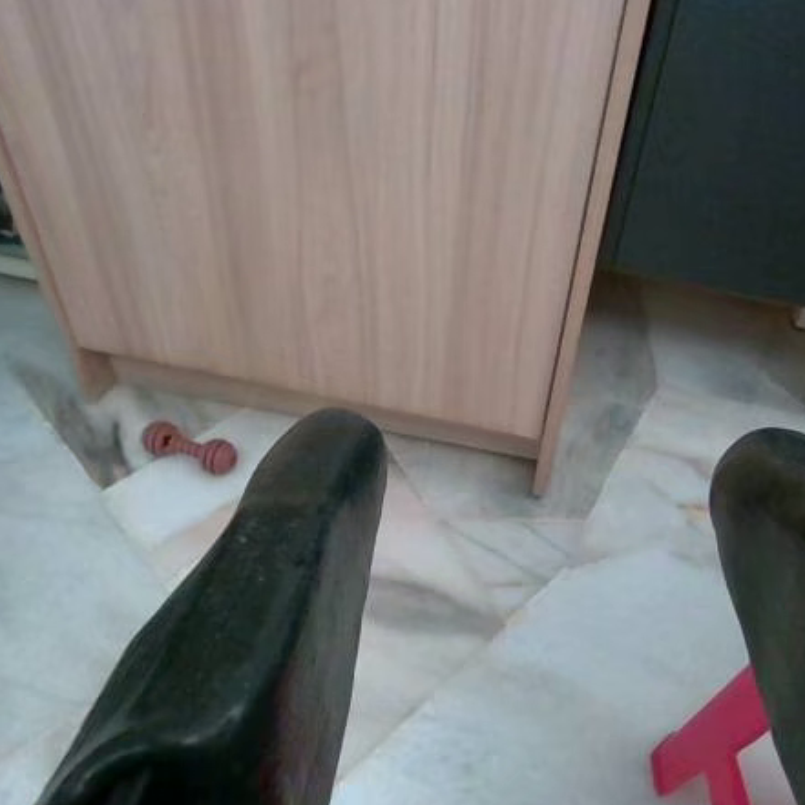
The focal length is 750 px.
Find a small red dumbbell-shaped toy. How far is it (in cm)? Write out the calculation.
Position in the image: (167, 439)
Endpoints: (143, 433), (237, 463)
Apparent size = √((237 − 143)² + (463 − 433)²) = 99 px
Actual size ≈ 11.3 cm
Depth = focal length × actual size / apparent size = 750 × 11.3 / 99 = 85.6 cm
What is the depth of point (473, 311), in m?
0.707
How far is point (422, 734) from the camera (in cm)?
64.0
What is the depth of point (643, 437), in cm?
95.1
